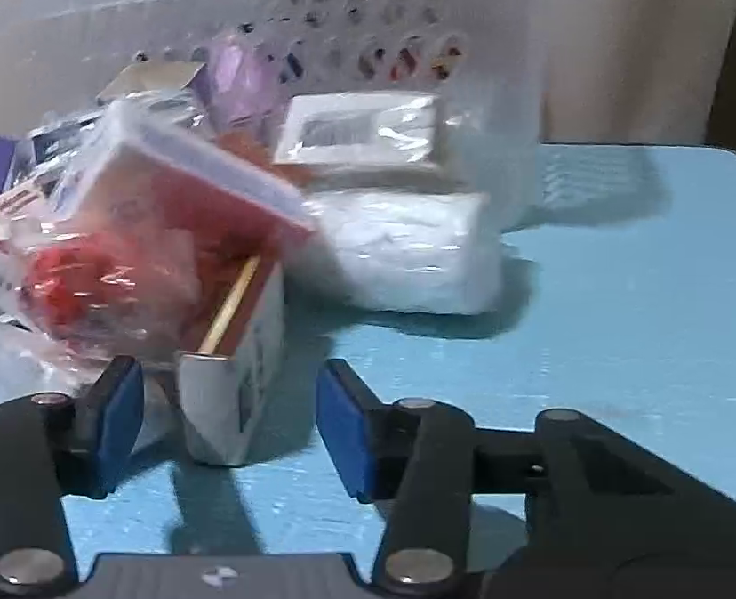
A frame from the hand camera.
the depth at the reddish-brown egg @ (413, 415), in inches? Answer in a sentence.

I can't spot any reddish-brown egg.

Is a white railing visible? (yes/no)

No.

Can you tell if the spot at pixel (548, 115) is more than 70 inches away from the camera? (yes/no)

No.

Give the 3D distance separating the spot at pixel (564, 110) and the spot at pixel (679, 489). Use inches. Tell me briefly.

Around 44 inches, point to point.

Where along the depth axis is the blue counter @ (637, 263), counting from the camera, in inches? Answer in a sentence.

That's 10 inches.

